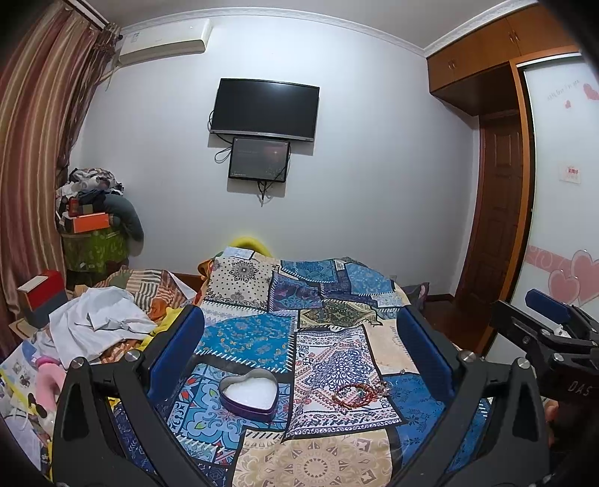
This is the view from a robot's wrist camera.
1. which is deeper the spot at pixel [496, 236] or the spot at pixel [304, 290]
spot at pixel [496, 236]
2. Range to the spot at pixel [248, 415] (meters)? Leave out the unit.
0.27
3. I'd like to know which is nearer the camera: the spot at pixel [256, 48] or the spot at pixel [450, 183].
spot at pixel [256, 48]
